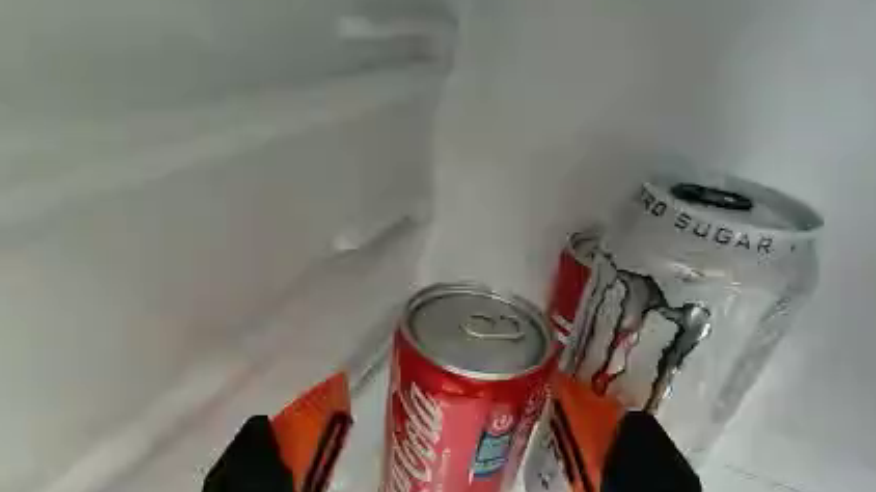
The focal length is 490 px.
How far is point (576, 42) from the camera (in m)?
0.218
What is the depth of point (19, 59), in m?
0.087
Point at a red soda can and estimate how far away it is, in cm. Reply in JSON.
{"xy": [466, 430], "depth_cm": 15.6}
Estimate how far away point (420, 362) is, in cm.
15.3
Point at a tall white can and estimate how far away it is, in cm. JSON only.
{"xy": [673, 306], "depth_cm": 14.5}
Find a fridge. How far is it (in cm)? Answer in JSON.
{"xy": [777, 42], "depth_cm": 19.1}
